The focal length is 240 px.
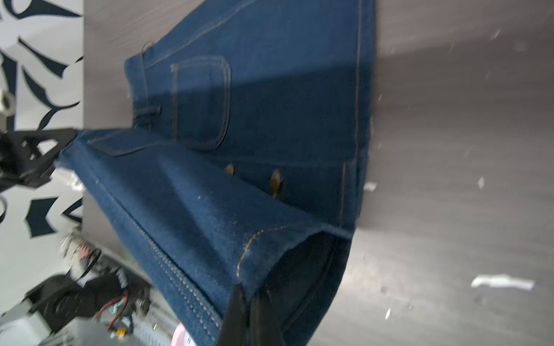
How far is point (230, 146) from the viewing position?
33.2 cm

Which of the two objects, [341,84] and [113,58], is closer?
[341,84]

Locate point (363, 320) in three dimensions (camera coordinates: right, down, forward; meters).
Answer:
(0.087, 0.141, 0.263)

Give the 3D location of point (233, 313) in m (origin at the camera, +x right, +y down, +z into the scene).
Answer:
(-0.015, 0.042, 0.079)

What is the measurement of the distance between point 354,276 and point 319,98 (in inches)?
7.13

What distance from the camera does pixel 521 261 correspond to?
0.660 ft

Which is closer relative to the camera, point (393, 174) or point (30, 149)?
point (393, 174)

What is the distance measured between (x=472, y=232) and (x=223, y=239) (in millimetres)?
208

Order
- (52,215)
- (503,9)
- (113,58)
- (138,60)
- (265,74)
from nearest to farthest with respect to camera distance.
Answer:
1. (503,9)
2. (265,74)
3. (138,60)
4. (113,58)
5. (52,215)

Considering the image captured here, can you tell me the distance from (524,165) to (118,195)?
12.50 inches

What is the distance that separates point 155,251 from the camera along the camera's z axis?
0.138 metres

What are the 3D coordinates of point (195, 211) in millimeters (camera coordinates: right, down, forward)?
(-55, 24, 155)

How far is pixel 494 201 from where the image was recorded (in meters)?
0.206

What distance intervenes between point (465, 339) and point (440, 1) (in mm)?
266

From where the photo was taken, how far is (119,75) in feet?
1.703

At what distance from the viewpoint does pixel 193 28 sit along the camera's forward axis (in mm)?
372

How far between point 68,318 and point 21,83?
1.789 ft

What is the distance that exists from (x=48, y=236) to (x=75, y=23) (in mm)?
558

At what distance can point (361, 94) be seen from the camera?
24.9 centimetres

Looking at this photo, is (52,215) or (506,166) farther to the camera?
(52,215)

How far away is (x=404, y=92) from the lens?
23.2 centimetres

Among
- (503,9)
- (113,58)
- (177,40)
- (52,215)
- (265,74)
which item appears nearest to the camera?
(503,9)

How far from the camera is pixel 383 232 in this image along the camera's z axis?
24.9 centimetres
